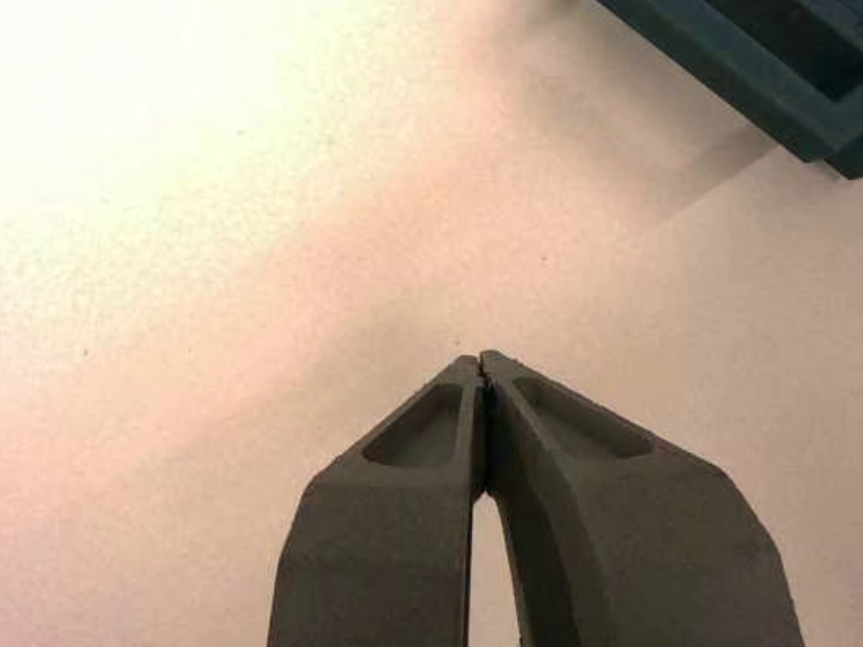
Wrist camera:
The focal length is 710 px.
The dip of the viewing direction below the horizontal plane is 86 deg.
